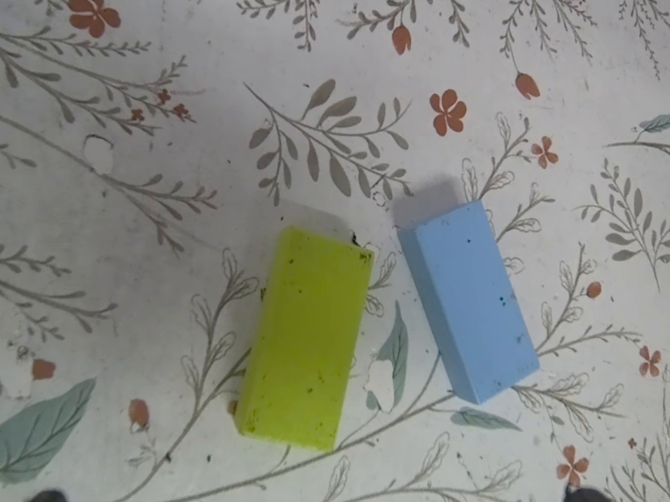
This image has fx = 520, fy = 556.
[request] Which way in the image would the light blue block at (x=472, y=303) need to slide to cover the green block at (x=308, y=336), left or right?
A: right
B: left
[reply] B
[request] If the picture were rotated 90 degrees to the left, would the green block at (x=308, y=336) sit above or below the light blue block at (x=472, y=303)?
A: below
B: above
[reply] A
